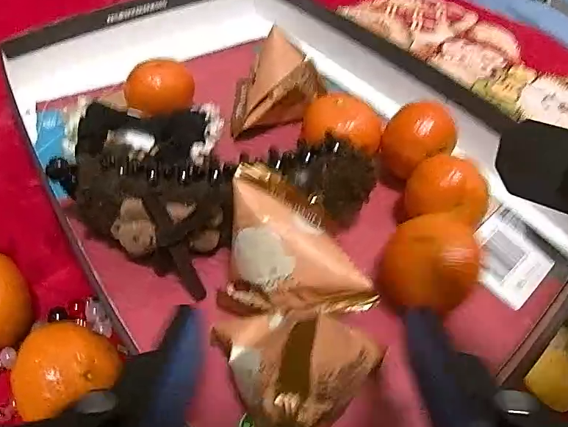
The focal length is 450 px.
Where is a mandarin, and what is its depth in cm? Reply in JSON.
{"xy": [430, 263], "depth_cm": 15.3}
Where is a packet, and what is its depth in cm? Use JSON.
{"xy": [300, 366], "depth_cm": 11.2}
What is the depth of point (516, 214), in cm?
21.3
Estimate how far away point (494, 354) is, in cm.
15.9
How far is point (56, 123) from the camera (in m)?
0.223
